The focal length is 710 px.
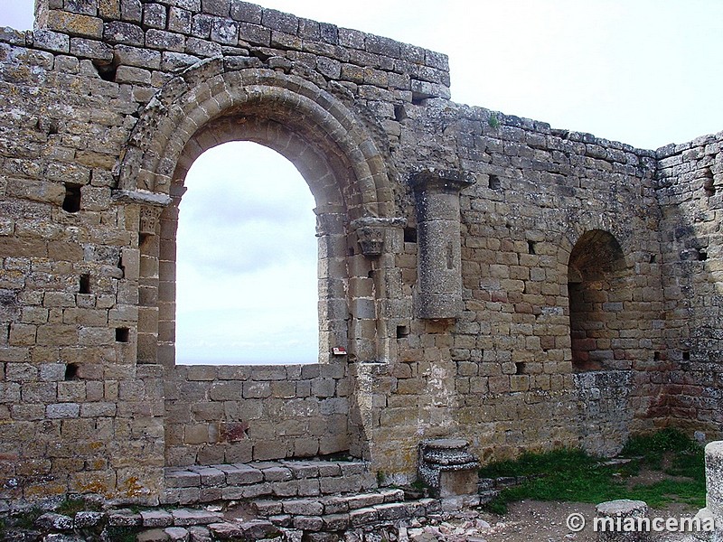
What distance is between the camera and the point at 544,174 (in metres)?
10.7

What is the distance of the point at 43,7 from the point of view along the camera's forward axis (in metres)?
7.42

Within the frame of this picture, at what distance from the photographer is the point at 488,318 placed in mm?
9727

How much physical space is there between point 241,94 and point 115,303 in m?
2.79

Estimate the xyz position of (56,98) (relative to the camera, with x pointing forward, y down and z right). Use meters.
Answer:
(7.20, -1.76, -3.11)

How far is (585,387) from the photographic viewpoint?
34.9ft

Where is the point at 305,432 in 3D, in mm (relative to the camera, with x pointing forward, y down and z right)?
(8648, 1975, -692)

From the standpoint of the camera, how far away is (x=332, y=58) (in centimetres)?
890

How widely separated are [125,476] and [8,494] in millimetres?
1041

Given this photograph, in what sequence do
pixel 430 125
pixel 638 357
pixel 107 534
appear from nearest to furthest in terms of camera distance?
pixel 107 534 < pixel 430 125 < pixel 638 357

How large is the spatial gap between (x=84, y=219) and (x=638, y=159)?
910 cm

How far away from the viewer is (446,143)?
966 centimetres

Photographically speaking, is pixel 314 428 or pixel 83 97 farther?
pixel 314 428

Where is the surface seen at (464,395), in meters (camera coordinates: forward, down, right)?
(9.34, 1.64, 1.37)

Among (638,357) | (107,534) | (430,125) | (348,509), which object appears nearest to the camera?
(107,534)

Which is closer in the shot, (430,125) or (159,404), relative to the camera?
(159,404)

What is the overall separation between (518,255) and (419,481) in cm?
355

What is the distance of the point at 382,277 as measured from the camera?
8891mm

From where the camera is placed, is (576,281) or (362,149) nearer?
(362,149)

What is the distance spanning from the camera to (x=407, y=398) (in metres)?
8.80

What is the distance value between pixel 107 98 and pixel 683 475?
9.16 m

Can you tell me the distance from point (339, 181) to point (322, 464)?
11.8ft

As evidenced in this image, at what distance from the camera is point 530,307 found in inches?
401
